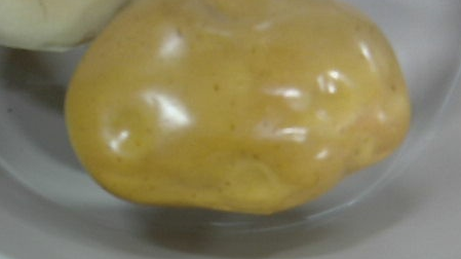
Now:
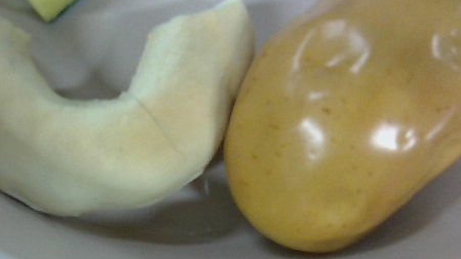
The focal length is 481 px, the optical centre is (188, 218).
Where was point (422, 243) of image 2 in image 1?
[421, 242]
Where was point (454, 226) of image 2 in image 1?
[453, 226]
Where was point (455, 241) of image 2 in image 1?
[454, 241]
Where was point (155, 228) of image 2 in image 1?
[154, 222]
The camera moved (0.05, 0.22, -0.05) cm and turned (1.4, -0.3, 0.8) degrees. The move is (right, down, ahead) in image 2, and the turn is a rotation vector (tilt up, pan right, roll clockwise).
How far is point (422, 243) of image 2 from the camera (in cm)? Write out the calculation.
Match in image 1: (421, 242)
Lens distortion: small
With the camera's turn undone = (421, 242) rotated by (-1.4, 0.3, -0.8) degrees = (425, 251)
Parallax in y = 251 - 243 = 8 px, too small to triangulate
Depth by eye ≈ 14.2 cm
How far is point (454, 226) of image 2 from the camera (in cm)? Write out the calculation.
Match in image 1: (453, 226)
Lens distortion: small
With the camera's turn undone = (453, 226) rotated by (-1.4, 0.3, -0.8) degrees = (457, 234)
Parallax in y = 234 - 226 = 8 px, too small to triangulate
Depth by eye ≈ 14.3 cm
